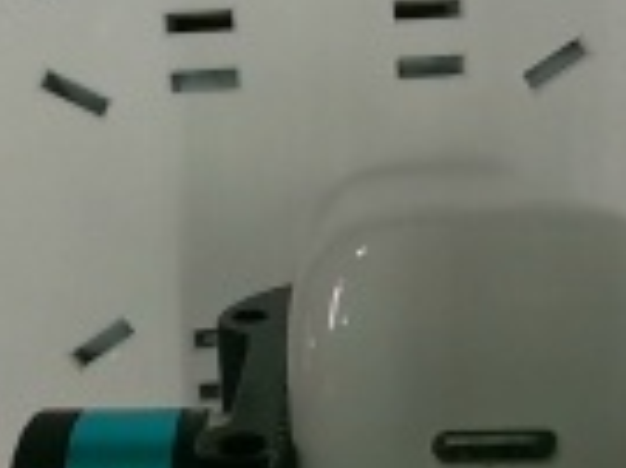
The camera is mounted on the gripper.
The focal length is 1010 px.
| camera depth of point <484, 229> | 7.4 centimeters. |
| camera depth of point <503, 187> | 11.7 centimeters. |
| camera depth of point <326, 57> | 11.4 centimeters. |
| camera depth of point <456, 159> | 11.6 centimeters. |
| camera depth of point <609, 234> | 7.4 centimeters. |
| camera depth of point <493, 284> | 7.4 centimeters. |
